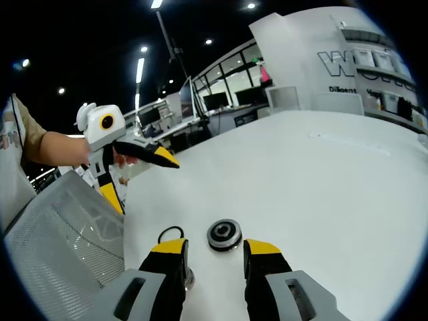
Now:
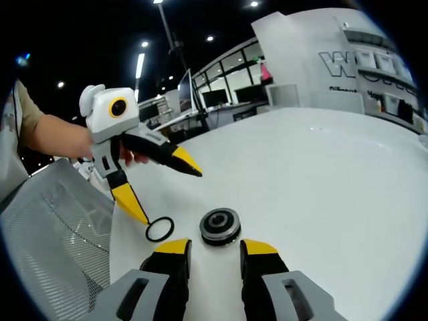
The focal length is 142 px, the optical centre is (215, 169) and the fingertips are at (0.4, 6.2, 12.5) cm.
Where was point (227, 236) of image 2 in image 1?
[230, 244]
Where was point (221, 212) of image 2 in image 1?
[225, 223]
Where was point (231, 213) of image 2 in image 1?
[234, 224]
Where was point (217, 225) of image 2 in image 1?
[221, 234]
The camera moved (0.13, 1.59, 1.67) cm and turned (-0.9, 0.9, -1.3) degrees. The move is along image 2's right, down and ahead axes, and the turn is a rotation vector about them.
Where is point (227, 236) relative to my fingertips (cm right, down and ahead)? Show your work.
Match in image 1: (230, 244)
Lens distortion: small
With the camera's turn undone = (230, 244) rotated by (0.9, -0.9, 1.3) degrees = (226, 241)
Disparity in y = 241 - 236 = 5 px, too small to triangulate
Estimated depth: about 12.1 cm
Right of the camera: about 1.1 cm
Down from the camera: about 6.2 cm
Offset = (right, down, depth) - fingertips = (1.1, 6.2, 12.1) - (0.4, 6.2, 12.5) = (0.7, 0.0, -0.4) cm
Between the fingers? yes
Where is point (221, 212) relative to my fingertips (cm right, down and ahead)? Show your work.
Match in image 1: (225, 223)
Lens distortion: small
With the camera's turn undone = (225, 223) rotated by (0.9, -0.9, 1.3) degrees = (222, 221)
Disparity in y = 221 - 212 = 9 px, too small to triangulate
Estimated depth: about 14.4 cm
Right of the camera = (x - centre x) * depth / focal length = (221 - 215) * 14.4 / 142 = 0.6 cm
Down from the camera = (y - centre y) * depth / focal length = (212 - 169) * 14.4 / 142 = 4.4 cm
Offset = (right, down, depth) - fingertips = (0.6, 4.4, 14.4) - (0.4, 6.2, 12.5) = (0.2, -1.8, 1.9) cm
Between the fingers? no
